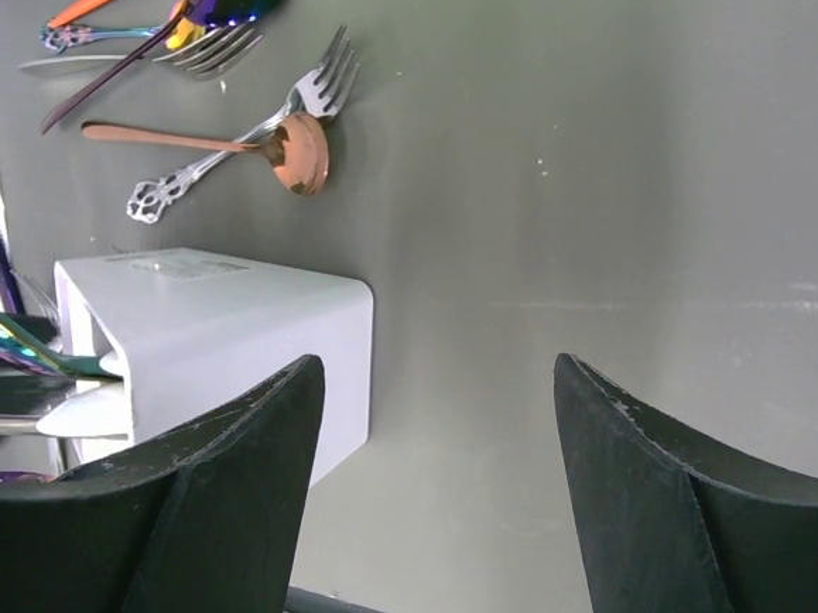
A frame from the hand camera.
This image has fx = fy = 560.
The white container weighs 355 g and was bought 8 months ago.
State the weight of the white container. The white container weighs 355 g.
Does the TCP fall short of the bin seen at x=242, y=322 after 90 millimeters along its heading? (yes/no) No
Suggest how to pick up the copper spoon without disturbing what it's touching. Grip its handle and lift straight up
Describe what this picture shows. A gripper's two dark fingers are over a grey surface with scattered cutlery and a white container lying on its side with utensils at its open end.
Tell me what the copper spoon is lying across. An ornate silver fork
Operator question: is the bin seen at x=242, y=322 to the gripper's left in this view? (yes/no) Yes
